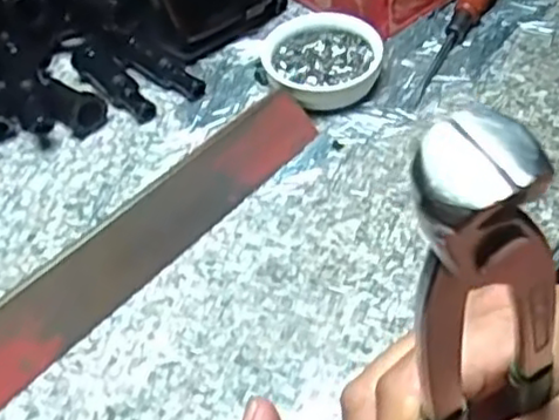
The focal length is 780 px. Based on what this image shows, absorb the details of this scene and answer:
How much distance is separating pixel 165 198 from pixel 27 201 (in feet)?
0.28

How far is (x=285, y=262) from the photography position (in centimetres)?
41.3

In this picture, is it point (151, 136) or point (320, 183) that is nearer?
point (320, 183)

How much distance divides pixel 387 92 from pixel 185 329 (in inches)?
7.76

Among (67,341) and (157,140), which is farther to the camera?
(157,140)

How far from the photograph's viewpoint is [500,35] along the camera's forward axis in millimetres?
516

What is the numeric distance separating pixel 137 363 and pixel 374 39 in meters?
0.24

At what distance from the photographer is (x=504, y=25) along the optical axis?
1.713 feet

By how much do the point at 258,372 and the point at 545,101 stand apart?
0.802ft

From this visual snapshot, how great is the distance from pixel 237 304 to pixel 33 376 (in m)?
0.09

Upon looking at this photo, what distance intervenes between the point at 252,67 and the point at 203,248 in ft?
0.48

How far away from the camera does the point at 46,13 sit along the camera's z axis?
0.52 m

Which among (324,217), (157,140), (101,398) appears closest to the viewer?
(101,398)

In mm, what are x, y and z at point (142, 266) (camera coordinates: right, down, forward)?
(-66, 27, 420)

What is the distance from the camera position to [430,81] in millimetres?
492

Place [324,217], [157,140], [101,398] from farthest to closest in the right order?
[157,140] > [324,217] > [101,398]

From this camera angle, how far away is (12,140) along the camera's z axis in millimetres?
500

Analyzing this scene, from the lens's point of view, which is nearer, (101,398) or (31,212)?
(101,398)

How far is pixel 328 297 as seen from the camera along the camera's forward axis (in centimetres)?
39.5

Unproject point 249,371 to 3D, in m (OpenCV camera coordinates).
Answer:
(-0.011, 0.072, 0.374)

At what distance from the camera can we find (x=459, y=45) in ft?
1.68

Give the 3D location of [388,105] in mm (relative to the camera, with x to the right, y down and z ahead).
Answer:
(69, -66, 483)

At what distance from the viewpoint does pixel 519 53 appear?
50.2 cm
